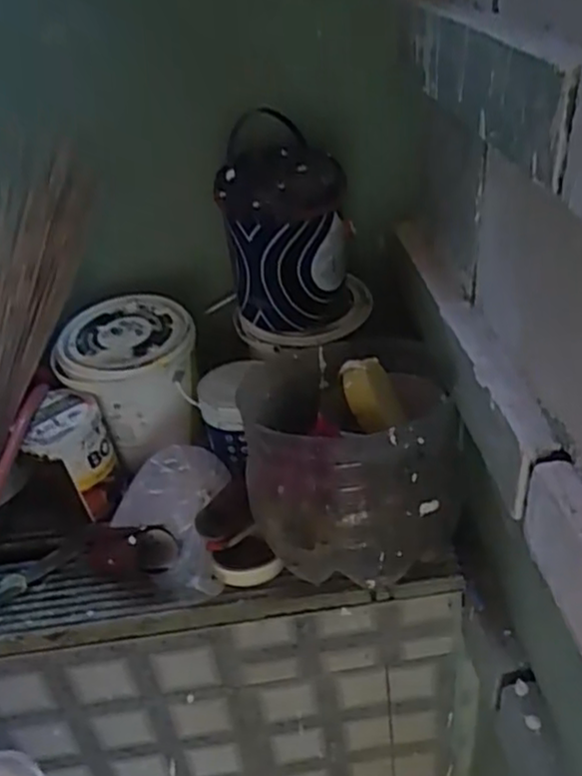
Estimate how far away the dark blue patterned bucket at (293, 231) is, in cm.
91.6
